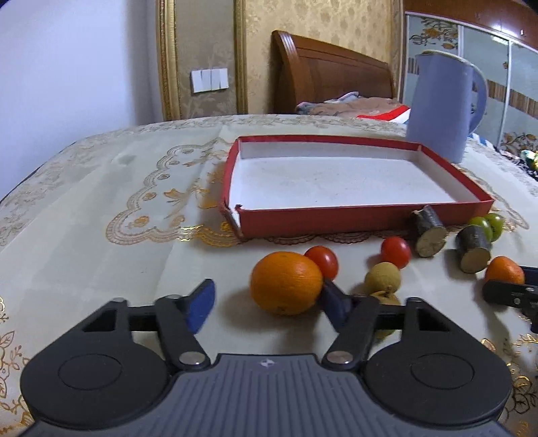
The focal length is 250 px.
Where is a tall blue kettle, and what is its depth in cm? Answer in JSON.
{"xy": [441, 122], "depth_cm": 38.6}
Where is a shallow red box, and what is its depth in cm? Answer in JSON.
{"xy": [284, 185], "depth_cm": 29.5}
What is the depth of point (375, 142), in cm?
36.3
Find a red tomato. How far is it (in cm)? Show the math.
Pixel: (322, 255)
Opposite edges: (312, 247), (337, 273)
Size in pixels = √((337 − 312)² + (273 − 247)²) = 36 px
Real size ≈ 2.6 cm
Depth = focal length × real size ÷ size in pixels = 250 × 2.6 ÷ 36 = 18.1 cm
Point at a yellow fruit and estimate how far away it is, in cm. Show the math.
Pixel: (286, 281)
Opposite edges: (252, 272), (319, 294)
Size in pixels = √((319 − 252)² + (294 − 272)²) = 71 px
Real size ≈ 4.1 cm
Depth = focal length × real size ÷ size in pixels = 250 × 4.1 ÷ 71 = 14.4 cm
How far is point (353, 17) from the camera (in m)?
1.42
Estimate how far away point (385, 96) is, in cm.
205.7
